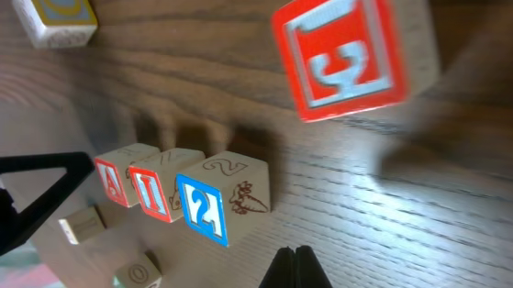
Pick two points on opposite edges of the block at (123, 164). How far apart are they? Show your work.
Actual size ≈ 3.7 cm
Endpoints: (109, 198), (131, 145)
Size in pixels = √((131 − 109)² + (198 − 145)²) = 57 px
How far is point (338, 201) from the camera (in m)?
0.12
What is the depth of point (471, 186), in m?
0.09
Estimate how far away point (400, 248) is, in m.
0.11
